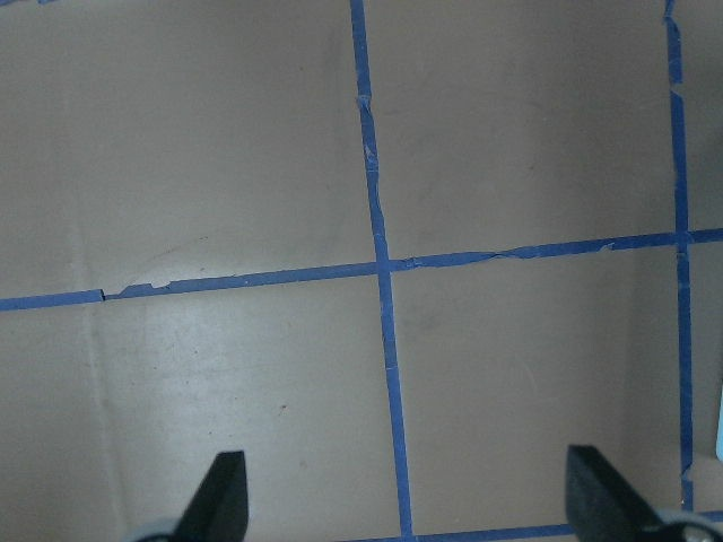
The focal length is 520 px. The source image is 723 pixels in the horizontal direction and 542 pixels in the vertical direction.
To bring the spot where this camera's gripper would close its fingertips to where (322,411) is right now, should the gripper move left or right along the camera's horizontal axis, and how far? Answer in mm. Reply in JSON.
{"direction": "left", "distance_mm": 49}

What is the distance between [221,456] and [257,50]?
34.5 cm

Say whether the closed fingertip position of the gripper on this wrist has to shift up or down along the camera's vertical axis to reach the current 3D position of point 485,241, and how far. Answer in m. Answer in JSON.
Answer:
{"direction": "up", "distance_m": 0.081}

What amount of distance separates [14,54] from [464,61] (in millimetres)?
353

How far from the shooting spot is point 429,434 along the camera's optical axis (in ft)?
1.442

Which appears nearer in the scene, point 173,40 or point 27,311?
point 173,40

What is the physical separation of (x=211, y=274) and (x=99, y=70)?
7.15 inches

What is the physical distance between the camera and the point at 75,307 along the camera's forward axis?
0.433 m

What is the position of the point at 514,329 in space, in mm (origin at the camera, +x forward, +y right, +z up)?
(426, 119, -50)

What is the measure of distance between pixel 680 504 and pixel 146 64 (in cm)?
56.9

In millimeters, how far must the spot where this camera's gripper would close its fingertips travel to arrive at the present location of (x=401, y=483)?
313

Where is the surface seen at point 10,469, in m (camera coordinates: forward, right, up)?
(0.453, -0.313, -0.177)

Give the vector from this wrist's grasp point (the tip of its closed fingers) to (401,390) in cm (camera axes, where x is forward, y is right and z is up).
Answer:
(27.6, 1.7, -4.2)

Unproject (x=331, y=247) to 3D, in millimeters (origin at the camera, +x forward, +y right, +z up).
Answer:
(421, -30, 16)

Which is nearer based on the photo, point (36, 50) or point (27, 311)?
point (36, 50)

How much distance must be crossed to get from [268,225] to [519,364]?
0.768 ft

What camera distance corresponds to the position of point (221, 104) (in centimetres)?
40.9

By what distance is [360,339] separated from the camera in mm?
430

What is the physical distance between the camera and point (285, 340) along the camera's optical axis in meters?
0.432

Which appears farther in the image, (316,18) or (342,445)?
(342,445)

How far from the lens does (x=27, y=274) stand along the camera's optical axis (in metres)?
0.430

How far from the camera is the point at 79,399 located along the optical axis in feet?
1.454

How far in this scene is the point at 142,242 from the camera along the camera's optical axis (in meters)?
0.425

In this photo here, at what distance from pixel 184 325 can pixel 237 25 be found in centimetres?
24.3

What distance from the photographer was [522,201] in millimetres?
413
